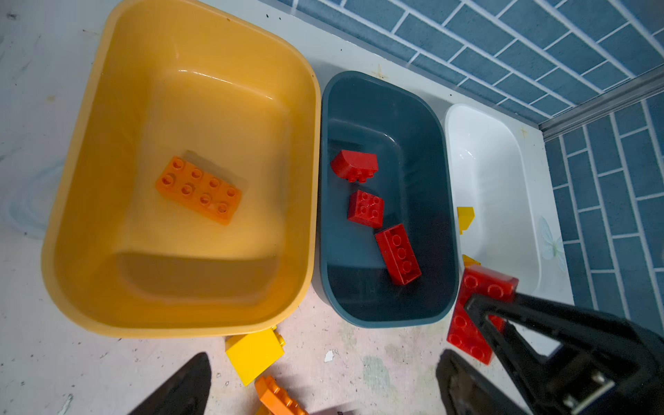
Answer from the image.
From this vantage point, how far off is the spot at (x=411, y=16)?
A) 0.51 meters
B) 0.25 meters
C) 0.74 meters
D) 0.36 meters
D) 0.36 meters

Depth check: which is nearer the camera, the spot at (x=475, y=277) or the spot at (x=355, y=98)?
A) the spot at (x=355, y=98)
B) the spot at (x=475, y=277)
B) the spot at (x=475, y=277)

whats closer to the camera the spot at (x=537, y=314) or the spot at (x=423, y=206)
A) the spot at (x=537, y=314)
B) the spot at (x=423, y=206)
A) the spot at (x=537, y=314)

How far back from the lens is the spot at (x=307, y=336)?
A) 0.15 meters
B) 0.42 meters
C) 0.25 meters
C) 0.25 meters

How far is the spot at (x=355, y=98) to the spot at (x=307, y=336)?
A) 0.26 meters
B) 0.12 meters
A) 0.26 meters

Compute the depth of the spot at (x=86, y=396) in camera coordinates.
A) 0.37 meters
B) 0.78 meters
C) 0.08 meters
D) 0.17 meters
D) 0.17 meters

